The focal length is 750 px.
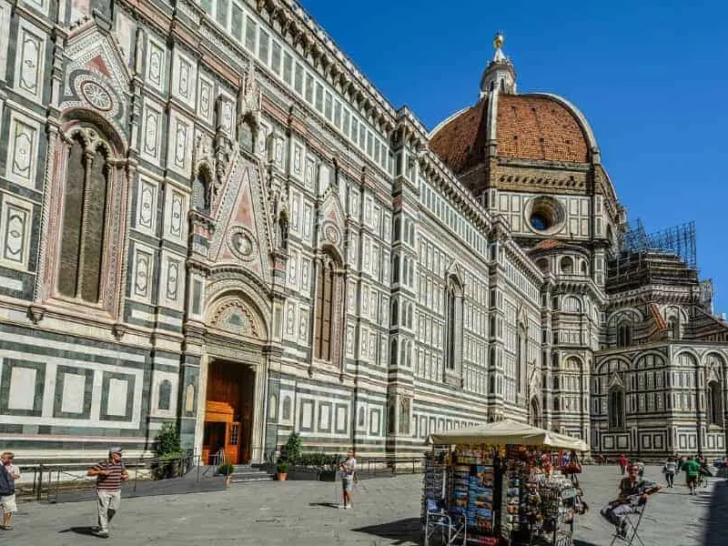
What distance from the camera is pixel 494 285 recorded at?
204 ft

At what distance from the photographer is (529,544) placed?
14738 millimetres

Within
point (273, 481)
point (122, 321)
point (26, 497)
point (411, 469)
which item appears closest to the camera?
point (26, 497)

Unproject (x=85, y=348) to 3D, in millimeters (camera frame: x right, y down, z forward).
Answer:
(-8408, 2271, 22646)

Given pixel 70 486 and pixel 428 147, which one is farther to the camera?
pixel 428 147

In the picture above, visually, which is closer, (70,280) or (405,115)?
(70,280)

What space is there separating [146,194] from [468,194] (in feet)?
115

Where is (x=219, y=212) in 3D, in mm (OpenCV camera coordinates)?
(-5580, -2341, 28978)

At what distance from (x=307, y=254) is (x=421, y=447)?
16.7 metres

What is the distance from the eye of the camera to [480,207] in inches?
2350

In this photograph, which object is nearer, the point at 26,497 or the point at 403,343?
the point at 26,497

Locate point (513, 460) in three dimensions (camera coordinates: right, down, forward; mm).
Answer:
(2996, 3761, 14996)

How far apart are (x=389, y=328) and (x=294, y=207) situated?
37.4ft

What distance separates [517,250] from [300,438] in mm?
40504

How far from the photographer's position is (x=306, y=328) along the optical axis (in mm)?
34497

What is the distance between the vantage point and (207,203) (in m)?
28.7

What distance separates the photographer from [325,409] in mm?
35654

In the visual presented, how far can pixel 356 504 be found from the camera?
863 inches

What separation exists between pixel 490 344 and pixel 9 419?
45.6 meters

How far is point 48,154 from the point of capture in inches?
861

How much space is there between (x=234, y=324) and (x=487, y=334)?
34.9 m

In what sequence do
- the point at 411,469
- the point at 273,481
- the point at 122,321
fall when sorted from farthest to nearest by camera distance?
the point at 411,469
the point at 273,481
the point at 122,321

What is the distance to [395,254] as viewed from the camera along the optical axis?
143ft
